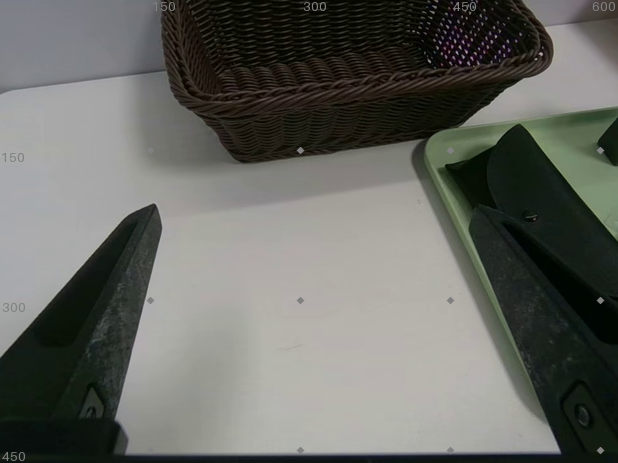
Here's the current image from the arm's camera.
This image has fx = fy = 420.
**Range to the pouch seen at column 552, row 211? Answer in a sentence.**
Seen from the camera, the pouch seen at column 552, row 211 lies at a depth of 319 mm.

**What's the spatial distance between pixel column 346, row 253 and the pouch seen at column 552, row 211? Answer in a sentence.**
The distance separating pixel column 346, row 253 and the pouch seen at column 552, row 211 is roughly 154 mm.

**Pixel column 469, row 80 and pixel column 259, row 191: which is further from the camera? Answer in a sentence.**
Out of pixel column 469, row 80 and pixel column 259, row 191, the one further from the camera is pixel column 259, row 191.

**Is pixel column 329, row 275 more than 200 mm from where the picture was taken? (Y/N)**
Y.

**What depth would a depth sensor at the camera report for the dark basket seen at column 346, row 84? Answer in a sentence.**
The depth at the dark basket seen at column 346, row 84 is 299 mm.

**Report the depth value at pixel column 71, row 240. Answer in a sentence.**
Pixel column 71, row 240 sits 331 mm from the camera.

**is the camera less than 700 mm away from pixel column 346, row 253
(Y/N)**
Y.

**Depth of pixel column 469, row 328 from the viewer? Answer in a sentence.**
Seen from the camera, pixel column 469, row 328 lies at a depth of 306 mm.

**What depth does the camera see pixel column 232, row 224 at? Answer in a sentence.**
Pixel column 232, row 224 sits 345 mm from the camera.

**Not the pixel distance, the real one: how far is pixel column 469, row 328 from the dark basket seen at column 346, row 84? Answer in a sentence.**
The distance separating pixel column 469, row 328 and the dark basket seen at column 346, row 84 is roughly 195 mm.

